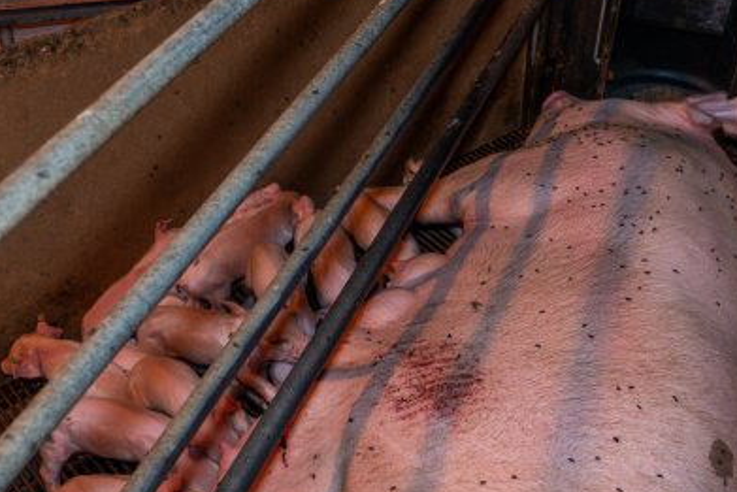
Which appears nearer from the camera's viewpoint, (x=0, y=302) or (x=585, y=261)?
(x=585, y=261)

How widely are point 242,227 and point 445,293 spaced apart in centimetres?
84

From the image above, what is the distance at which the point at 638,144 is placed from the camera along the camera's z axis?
100.0 inches

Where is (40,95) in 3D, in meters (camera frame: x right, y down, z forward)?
(-0.92, -0.42, 2.45)

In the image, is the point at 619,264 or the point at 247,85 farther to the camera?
the point at 247,85

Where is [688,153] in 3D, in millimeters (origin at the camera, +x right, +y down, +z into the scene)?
(964, -277, 2574)

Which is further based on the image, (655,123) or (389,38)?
(389,38)

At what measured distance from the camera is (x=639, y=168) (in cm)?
242

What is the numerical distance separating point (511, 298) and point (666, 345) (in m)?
0.39

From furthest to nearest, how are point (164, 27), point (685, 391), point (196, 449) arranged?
point (164, 27) → point (196, 449) → point (685, 391)

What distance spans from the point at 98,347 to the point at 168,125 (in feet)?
5.95

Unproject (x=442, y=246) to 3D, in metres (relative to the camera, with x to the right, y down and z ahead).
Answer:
(0.26, 0.00, 2.97)

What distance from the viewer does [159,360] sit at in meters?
2.42

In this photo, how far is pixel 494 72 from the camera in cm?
294

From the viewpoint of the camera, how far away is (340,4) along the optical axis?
124 inches

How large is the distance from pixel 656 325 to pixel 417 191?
78 centimetres

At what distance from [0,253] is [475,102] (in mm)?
1538

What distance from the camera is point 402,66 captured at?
11.7 ft

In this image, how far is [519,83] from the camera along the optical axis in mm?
3886

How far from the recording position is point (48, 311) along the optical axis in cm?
280

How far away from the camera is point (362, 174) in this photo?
6.88 ft

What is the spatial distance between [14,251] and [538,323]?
1.59 m

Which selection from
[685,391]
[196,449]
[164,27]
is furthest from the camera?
[164,27]
